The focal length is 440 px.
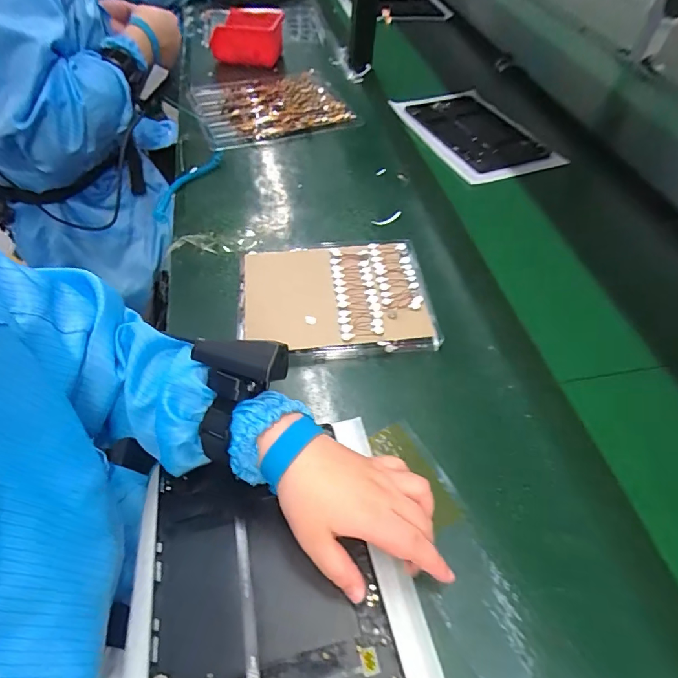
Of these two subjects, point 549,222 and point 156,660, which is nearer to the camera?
point 156,660

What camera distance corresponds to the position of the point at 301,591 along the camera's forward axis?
1.042ft

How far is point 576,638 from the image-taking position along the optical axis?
0.316 m

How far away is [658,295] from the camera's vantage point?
26.59 inches

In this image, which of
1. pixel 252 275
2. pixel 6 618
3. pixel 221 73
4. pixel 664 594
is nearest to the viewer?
pixel 6 618

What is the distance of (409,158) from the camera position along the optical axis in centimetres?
74.4

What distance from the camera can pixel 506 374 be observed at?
0.455m

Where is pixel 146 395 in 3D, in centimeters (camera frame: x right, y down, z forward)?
(-15.0, 4.4, 34.3)

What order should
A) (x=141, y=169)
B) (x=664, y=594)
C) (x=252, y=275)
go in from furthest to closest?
(x=141, y=169) > (x=252, y=275) > (x=664, y=594)

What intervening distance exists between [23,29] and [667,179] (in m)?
1.078

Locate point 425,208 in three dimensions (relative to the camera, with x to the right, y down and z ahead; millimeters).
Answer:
(125, -188, 635)

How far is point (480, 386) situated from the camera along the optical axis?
44.8 centimetres

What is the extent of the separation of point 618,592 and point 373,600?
18.6 centimetres

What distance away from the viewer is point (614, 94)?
3.419 feet

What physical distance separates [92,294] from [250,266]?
8.37 inches

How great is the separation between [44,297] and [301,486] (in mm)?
224

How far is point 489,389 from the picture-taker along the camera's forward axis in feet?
1.459

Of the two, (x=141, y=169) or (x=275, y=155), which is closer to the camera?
(x=275, y=155)

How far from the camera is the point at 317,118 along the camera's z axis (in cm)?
80.1

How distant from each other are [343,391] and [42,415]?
26.0 centimetres

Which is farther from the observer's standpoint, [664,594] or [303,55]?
[303,55]

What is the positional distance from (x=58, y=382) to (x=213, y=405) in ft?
0.336

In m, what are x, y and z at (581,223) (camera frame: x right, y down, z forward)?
(0.386, -0.184, 0.699)
